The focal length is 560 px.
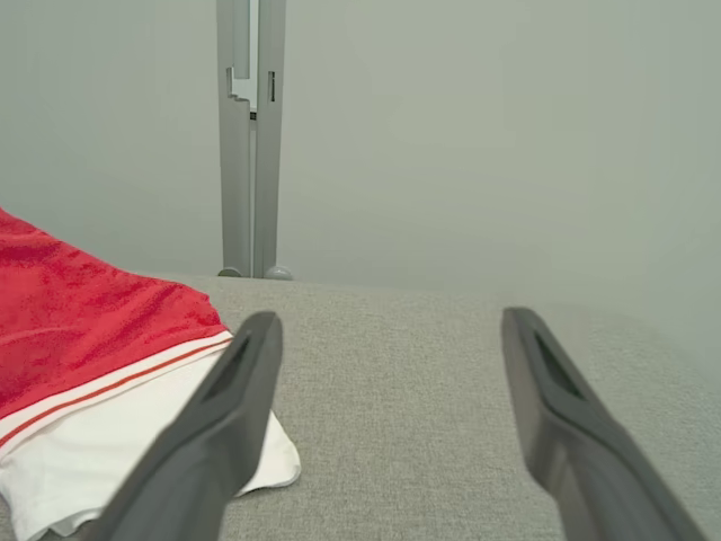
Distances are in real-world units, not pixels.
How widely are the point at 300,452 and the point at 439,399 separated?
100 millimetres

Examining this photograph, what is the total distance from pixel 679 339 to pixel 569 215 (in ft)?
0.933

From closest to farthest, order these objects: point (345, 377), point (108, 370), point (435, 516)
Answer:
point (435, 516) < point (108, 370) < point (345, 377)

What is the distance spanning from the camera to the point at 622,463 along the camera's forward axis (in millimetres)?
70

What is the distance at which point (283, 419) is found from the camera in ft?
1.019

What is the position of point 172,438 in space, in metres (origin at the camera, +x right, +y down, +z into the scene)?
(-0.027, 0.024, 0.079)

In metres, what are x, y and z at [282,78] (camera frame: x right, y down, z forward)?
(-0.097, -0.239, 0.695)

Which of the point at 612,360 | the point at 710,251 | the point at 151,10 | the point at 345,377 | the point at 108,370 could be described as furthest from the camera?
the point at 710,251

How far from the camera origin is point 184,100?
2.272 ft

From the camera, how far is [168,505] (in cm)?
6.9

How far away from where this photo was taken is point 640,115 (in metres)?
0.705

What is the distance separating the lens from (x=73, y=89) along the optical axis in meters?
0.684

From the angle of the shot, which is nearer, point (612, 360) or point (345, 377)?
point (345, 377)

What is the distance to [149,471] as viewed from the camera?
7.3 cm

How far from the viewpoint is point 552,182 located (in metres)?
0.744

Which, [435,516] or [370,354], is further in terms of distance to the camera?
[370,354]

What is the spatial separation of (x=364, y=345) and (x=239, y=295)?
0.122 metres

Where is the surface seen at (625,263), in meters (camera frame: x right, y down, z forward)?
(0.382, -0.010, 0.790)

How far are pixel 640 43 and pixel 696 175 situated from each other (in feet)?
0.647

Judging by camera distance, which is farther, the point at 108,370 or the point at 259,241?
the point at 259,241

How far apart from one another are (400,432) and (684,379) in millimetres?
250

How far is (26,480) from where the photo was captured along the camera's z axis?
23.9 cm

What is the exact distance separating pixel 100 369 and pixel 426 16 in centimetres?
55.0
